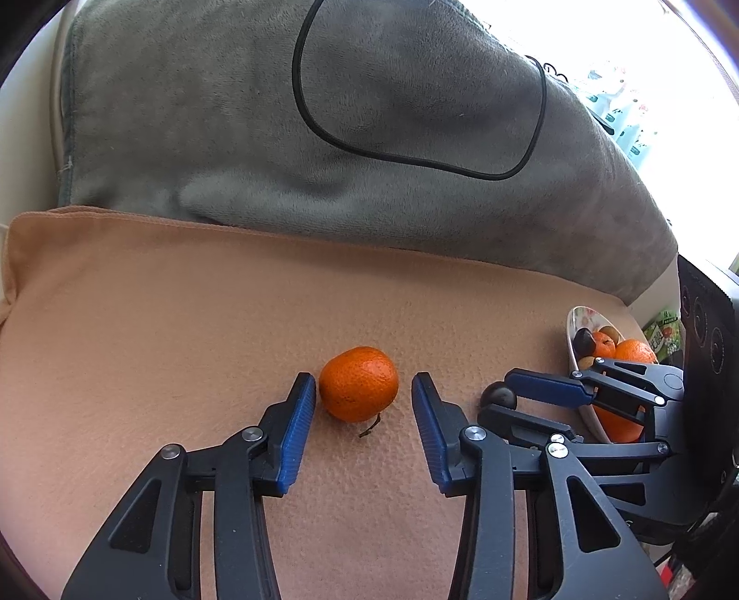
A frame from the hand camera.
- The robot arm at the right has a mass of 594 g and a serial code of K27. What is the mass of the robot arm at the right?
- 594 g
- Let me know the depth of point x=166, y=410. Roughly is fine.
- 10 cm
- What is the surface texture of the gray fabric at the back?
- soft and fuzzy
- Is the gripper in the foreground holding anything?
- No, its jaws are open on either side of an orange fruit.
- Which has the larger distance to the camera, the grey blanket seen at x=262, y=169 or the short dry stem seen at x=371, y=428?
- The grey blanket
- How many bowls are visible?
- one
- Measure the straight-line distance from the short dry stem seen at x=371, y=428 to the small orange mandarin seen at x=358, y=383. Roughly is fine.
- 3 cm
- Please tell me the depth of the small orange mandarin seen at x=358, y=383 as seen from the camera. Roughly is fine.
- 11 cm
